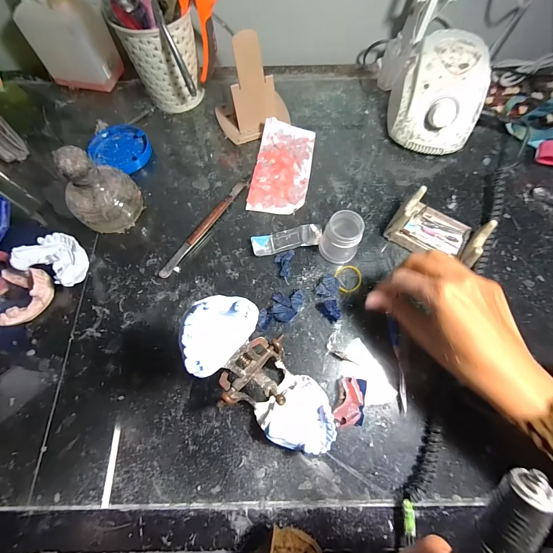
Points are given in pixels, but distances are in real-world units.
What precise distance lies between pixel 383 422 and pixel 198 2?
0.504 meters

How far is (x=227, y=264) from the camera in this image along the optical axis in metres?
0.332

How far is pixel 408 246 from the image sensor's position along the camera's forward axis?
1.087 ft

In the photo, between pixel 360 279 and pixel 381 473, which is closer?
pixel 381 473

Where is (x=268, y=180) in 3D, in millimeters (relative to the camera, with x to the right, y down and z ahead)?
(-11, -129, 374)

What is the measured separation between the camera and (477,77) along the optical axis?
336mm

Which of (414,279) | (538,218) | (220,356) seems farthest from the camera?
(538,218)

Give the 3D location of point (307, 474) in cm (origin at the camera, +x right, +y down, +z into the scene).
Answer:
(2.8, 18.1, 25.3)

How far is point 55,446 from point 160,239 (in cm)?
23.3

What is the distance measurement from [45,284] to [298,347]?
0.286 m

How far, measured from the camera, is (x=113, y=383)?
0.283 meters

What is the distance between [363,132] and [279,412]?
0.389m

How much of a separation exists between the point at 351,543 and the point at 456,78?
0.499m

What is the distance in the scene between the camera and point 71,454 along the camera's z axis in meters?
0.261

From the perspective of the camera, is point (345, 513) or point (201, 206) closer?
point (345, 513)

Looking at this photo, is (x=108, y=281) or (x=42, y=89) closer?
(x=108, y=281)

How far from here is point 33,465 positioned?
25.7cm

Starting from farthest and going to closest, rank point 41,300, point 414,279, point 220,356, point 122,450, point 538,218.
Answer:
point 538,218, point 41,300, point 122,450, point 414,279, point 220,356

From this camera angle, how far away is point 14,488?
0.818ft

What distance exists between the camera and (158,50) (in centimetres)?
34.2

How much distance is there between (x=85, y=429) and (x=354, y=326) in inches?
11.34

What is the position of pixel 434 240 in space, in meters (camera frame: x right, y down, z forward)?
(0.188, -0.043, 0.331)

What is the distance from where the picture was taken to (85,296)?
1.053 feet
